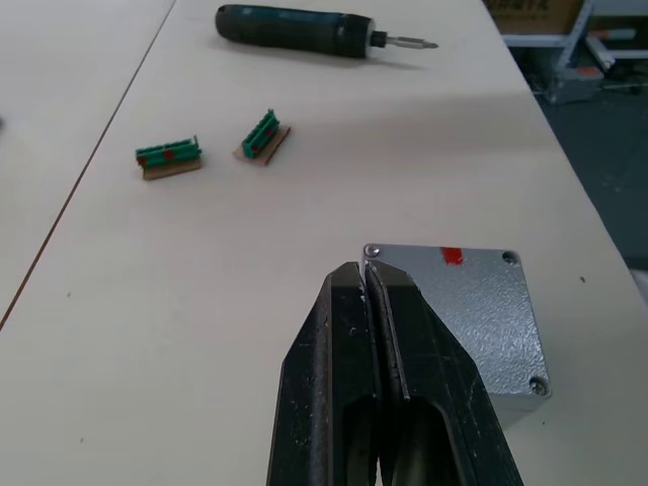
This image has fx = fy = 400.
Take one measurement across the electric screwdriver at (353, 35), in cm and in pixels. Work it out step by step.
Physical span: about 23.2 cm
Edges: (216, 21), (436, 44)
Apparent span = sqrt((436 - 216)^2 + (44 - 21)^2) = 221 px
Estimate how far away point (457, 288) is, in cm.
17.7
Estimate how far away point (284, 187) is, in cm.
29.4
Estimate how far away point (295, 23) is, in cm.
38.2
